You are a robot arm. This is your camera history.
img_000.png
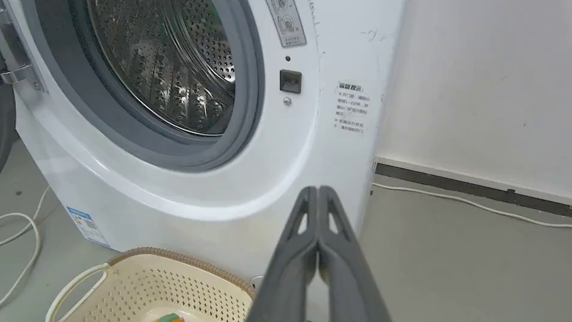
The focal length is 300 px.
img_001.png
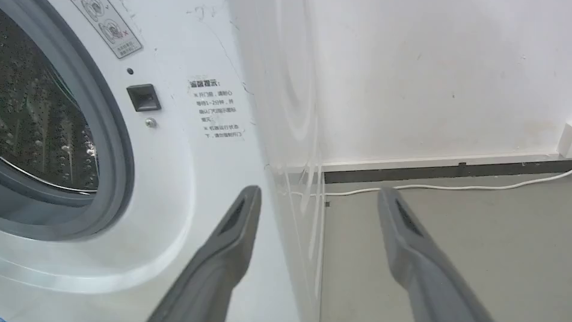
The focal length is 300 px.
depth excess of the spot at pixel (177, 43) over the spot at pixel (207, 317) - 6in
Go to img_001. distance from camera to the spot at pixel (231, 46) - 8in
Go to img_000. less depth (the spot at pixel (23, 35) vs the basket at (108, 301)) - the spot at pixel (23, 35)
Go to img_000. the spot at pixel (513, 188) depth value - 30in
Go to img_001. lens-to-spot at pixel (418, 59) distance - 27in
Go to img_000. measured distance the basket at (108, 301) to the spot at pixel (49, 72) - 15in
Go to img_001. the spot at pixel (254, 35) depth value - 9in
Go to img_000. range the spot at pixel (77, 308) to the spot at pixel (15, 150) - 34in
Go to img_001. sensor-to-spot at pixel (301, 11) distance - 22in
